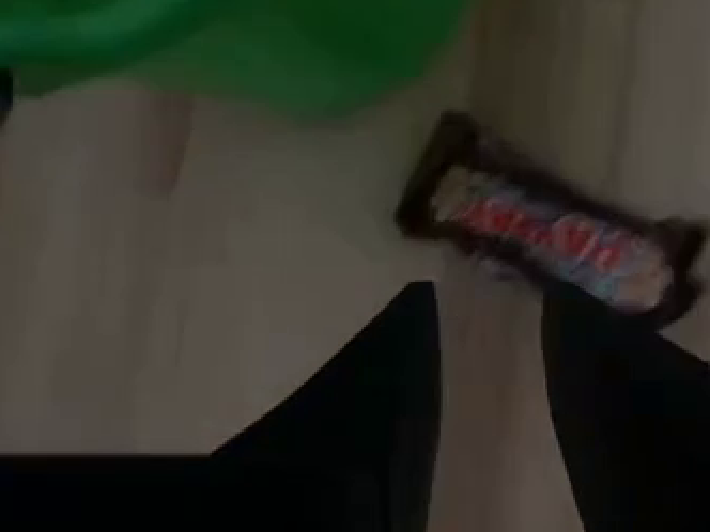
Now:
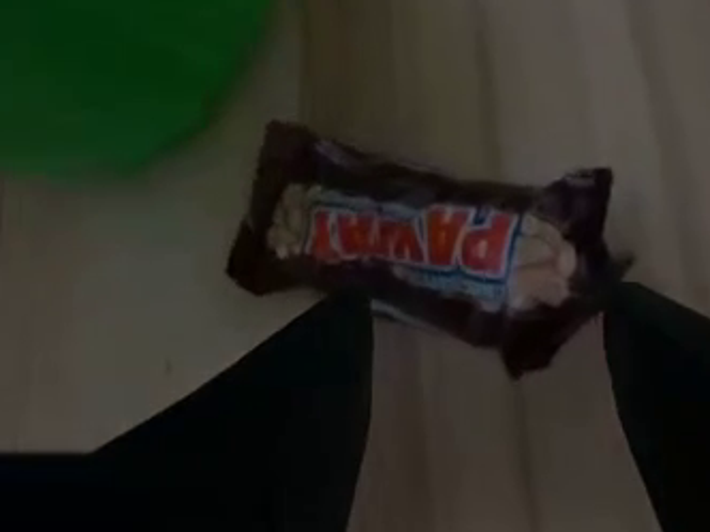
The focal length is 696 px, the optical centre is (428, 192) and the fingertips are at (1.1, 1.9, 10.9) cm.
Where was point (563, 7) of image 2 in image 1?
[694, 75]
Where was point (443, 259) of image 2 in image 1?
[572, 254]
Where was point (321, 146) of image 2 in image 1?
[484, 142]
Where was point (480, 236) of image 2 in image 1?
[605, 246]
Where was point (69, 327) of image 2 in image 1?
[242, 226]
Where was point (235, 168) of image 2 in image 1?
[404, 133]
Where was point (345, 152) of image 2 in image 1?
[502, 151]
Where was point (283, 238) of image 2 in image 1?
[444, 205]
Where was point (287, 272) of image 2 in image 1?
[438, 229]
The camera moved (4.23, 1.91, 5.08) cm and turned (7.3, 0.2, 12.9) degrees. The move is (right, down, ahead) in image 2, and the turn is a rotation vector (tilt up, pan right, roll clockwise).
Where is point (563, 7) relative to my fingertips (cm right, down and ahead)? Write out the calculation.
Same point in image 1: (694, 75)
Lens distortion: small
Corrected for the turn = (694, 75) rotated by (-7.3, -0.2, -12.9) degrees = (664, 109)
Disparity in y = 109 - 7 = 102 px
Pixels from centre = 109 - 192 = -83 px
Depth = (focal length · move down - pixels from centre · move ahead) / disparity = (696 · 1.91 - (-83) · 5.08) / 102 = (1329.36 - (-421.64)) / 102 = 1751 / 102 = 17.2 cm
Right of the camera = (x - centre x) · depth / focal length = (563 - 428) · 17.2 / 696 = 3.3 cm
Down from the camera = (y - centre y) · depth / focal length = (7 - 192) · 17.2 / 696 = -4.6 cm
Offset = (right, down, depth) - fingertips = (3.3, -4.6, 17.2) - (1.1, 1.9, 10.9) = (2.2, -6.5, 6.3) cm
Between the fingers? no
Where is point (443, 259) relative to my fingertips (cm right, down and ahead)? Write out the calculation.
Same point in image 1: (572, 254)
Lens distortion: small
Corrected for the turn = (572, 254) rotated by (-7.3, -0.2, -12.9) degrees = (592, 310)
Disparity in x = 592 - 443 = 149 px
Pixels from centre = 592 - 428 = 164 px
Depth = (focal length · move right - pixels from centre · move ahead) / disparity = (696 · 4.23 - 164 · 5.08) / 149 = (2944.08 - 833.12) / 149 = 2110.96 / 149 = 14.2 cm
Right of the camera = (x - centre x) · depth / focal length = (443 - 428) · 14.2 / 696 = 0.3 cm
Down from the camera = (y - centre y) · depth / focal length = (259 - 192) · 14.2 / 696 = 1.4 cm
Offset = (right, down, depth) - fingertips = (0.3, 1.4, 14.2) - (1.1, 1.9, 10.9) = (-0.8, -0.5, 3.3) cm
Between the fingers? no
